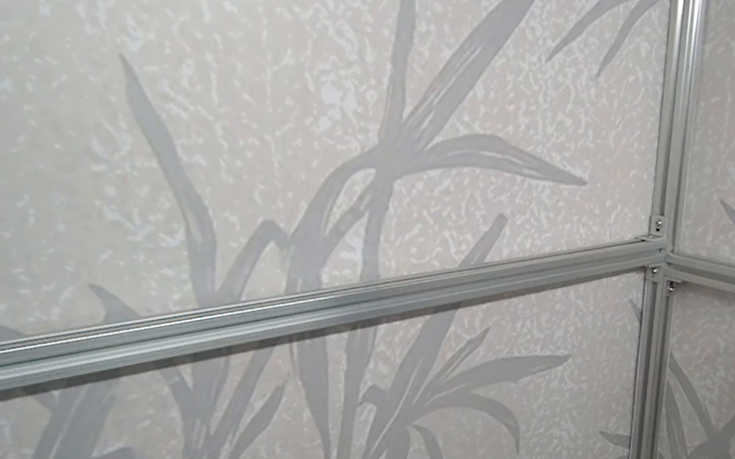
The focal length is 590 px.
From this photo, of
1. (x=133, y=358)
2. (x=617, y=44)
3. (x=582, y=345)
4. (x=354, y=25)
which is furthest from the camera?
(x=582, y=345)

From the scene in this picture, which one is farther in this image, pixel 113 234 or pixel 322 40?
pixel 322 40

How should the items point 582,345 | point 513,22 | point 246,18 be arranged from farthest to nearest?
point 582,345 > point 513,22 > point 246,18

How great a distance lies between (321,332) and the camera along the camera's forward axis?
2.096 ft

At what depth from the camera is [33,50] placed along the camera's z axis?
0.52m

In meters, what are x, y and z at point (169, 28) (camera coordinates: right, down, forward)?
(-0.151, -0.144, 0.557)

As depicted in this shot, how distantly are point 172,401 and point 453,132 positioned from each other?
384 millimetres

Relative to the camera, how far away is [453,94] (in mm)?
669

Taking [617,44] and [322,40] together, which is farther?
[617,44]

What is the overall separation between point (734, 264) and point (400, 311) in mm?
462

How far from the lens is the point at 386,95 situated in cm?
63.8

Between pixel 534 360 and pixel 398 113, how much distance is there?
35.5cm

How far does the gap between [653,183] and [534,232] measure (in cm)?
21.8

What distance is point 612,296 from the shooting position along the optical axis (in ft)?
2.67

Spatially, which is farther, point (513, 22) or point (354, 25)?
point (513, 22)

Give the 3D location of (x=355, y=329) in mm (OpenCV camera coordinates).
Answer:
(-9, 104, 655)

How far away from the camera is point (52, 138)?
0.53m

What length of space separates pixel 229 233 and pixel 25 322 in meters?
0.17

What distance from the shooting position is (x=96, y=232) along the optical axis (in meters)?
0.55

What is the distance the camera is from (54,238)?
0.54 m

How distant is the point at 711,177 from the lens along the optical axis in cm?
75.1

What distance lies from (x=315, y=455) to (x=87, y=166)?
0.34m

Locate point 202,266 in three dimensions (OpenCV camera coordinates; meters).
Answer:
(-0.144, 0.037, 0.585)
